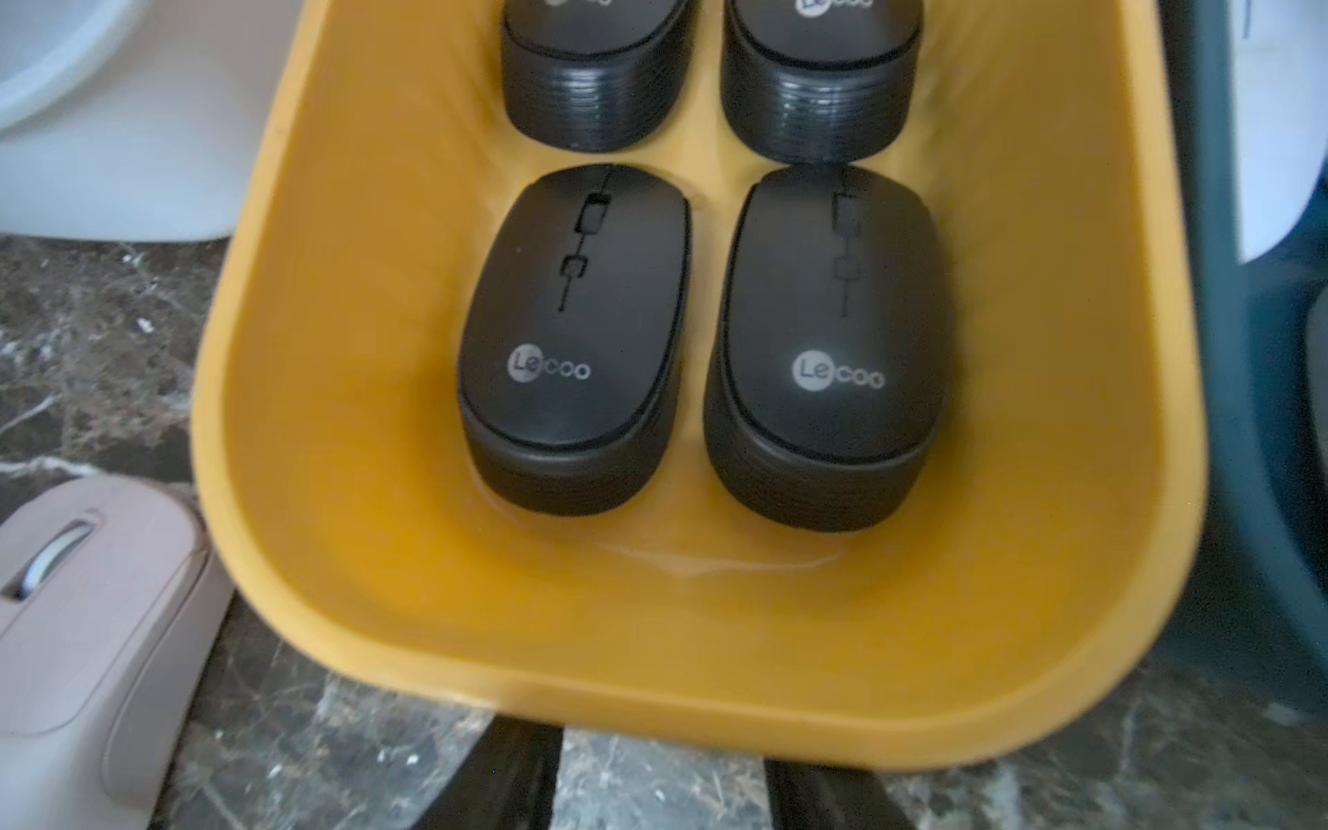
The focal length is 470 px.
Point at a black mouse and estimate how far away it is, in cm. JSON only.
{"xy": [827, 387], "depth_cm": 10.7}
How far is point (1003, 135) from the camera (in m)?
0.109
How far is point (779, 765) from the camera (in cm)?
8.1
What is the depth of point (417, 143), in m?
0.122
